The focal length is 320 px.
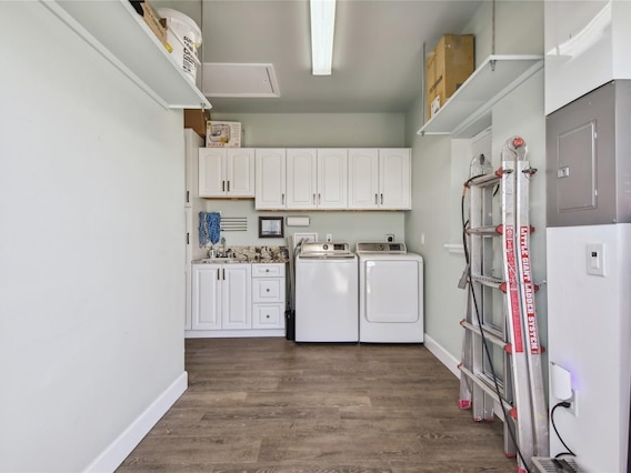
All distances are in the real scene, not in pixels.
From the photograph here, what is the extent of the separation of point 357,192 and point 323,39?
5.95 feet

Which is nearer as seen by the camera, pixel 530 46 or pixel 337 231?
pixel 530 46

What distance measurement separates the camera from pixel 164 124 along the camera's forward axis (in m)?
2.07

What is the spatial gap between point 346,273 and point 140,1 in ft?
8.81

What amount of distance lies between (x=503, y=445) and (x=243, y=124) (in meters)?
3.98

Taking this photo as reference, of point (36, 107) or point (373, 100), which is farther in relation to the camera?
point (373, 100)

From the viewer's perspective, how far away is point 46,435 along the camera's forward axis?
116 cm

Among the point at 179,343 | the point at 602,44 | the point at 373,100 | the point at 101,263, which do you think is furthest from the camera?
the point at 373,100

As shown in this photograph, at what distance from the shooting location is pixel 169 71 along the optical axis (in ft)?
5.22

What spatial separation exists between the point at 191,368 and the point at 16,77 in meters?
2.39

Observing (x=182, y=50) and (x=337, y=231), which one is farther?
(x=337, y=231)

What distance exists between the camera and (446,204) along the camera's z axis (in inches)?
110

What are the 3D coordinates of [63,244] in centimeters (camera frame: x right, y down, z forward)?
(-98, 3, 125)

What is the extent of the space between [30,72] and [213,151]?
272cm

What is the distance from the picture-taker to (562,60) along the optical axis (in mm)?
1308

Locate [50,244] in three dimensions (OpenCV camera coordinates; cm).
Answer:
(-98, 3, 119)

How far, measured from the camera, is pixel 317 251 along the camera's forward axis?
12.0 feet

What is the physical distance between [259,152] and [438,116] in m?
2.20

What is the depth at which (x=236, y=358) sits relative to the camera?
301cm

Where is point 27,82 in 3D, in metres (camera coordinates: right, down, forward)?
(-0.97, -0.52, 1.09)

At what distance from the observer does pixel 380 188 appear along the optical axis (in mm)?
3798

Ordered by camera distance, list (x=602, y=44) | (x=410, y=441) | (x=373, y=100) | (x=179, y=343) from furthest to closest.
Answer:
1. (x=373, y=100)
2. (x=179, y=343)
3. (x=410, y=441)
4. (x=602, y=44)

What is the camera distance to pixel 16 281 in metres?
1.06
